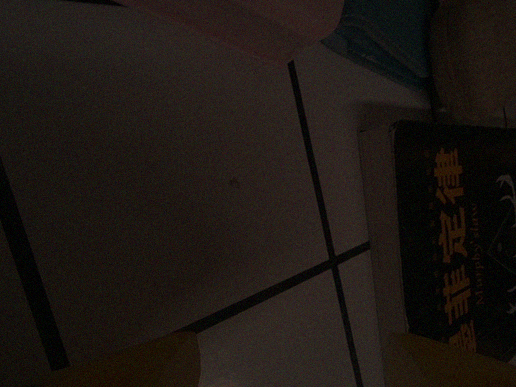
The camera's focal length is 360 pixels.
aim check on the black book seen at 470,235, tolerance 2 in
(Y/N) N
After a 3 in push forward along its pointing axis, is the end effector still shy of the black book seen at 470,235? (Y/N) Y
